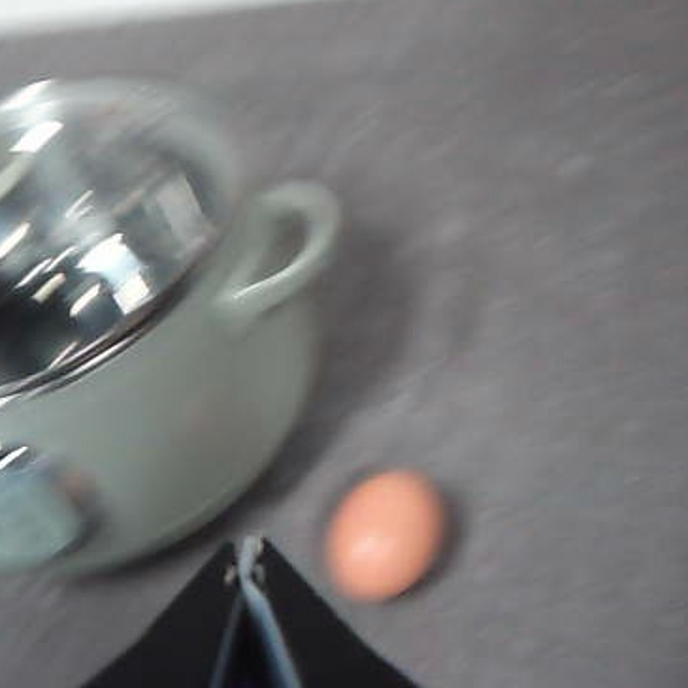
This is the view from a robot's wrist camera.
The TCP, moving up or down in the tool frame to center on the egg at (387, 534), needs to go 10.6 centimetres down.
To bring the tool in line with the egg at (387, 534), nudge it right.
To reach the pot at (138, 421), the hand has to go left.
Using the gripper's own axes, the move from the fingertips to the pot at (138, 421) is 4.2 centimetres left, 5.6 centimetres down and 19.1 centimetres forward.
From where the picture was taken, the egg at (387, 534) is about 35.0 centimetres away.
